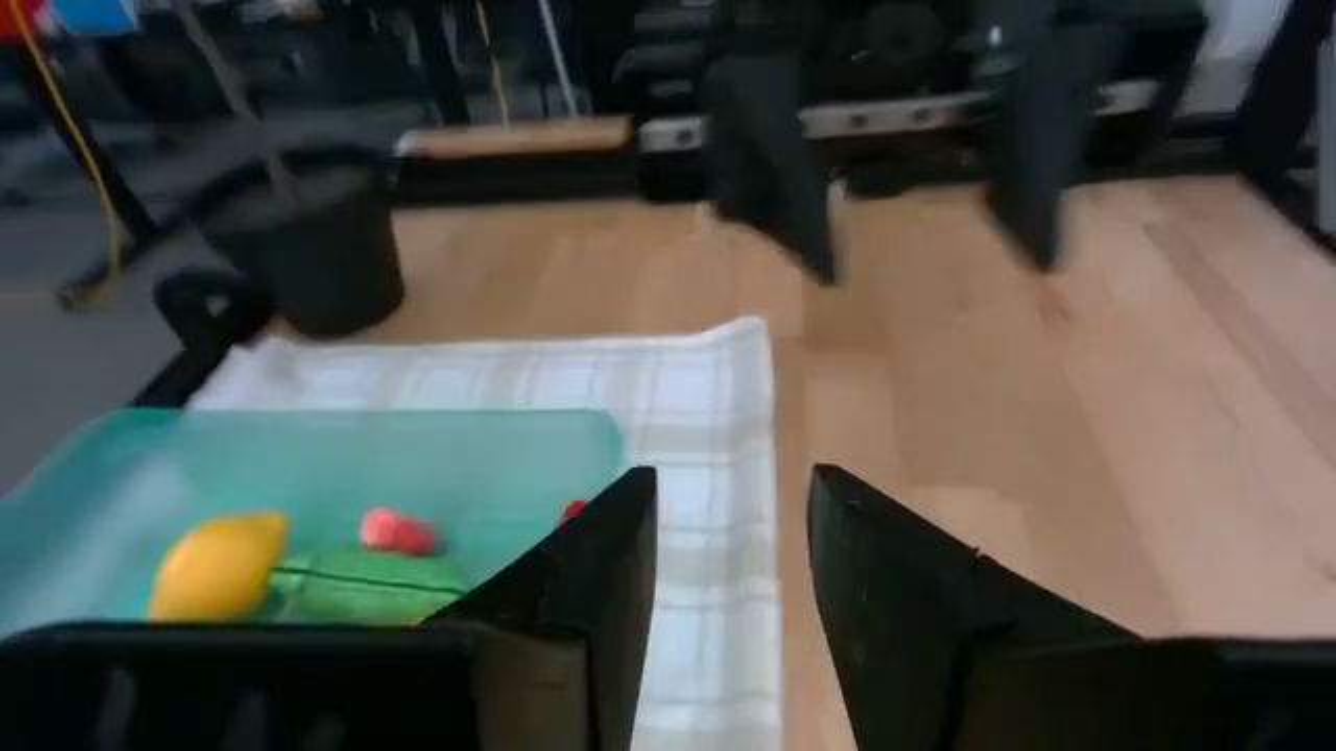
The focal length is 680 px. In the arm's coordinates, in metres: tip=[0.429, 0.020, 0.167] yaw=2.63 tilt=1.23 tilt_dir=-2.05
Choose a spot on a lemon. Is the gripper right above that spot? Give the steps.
Lemon: at (216, 564)
Going straight down, the gripper lands: below the image
Gap right in the image ≈ -0.213 m
Gap up in the image ≈ 0.094 m
Image right, in the arm's axes = (cos(yaw), sin(yaw)) = (cos(2.63), sin(2.63)) = (-0.872, 0.490)
Image up, in the arm's axes = (-sin(yaw), cos(yaw)) = (-0.490, -0.872)
Move = gap right * image right + gap up * image up = -0.213 * (-0.872, 0.490) + 0.094 * (-0.490, -0.872) = (0.140, -0.186) m
New position = tip + move = (0.429, 0.020) + (0.140, -0.186) = (0.569, -0.166) m
Length of the move = sqrt(0.140^2 + (-0.186)^2) = 0.233 m
Lined up (within 0.02 m)? 0.233 >= 0.02, so no
